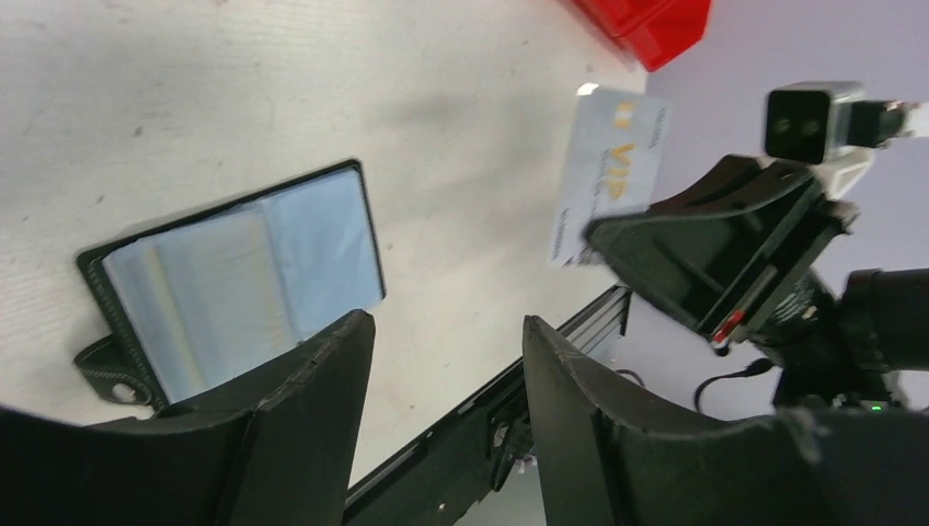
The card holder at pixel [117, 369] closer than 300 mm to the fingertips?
Yes
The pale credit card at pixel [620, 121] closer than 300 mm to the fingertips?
Yes
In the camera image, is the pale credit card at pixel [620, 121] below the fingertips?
No
